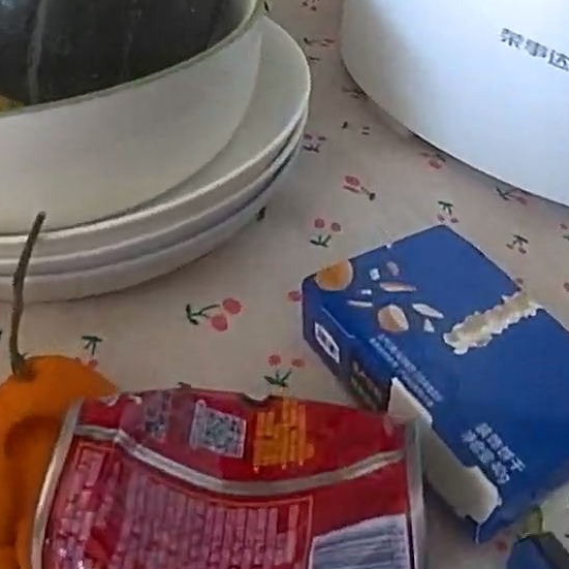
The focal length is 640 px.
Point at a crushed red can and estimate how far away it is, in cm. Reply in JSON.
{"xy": [204, 515], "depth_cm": 13.1}
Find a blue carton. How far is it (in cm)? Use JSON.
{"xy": [434, 339], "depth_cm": 16.8}
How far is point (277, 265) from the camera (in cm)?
21.8
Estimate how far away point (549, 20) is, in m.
0.180
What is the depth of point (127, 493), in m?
0.127
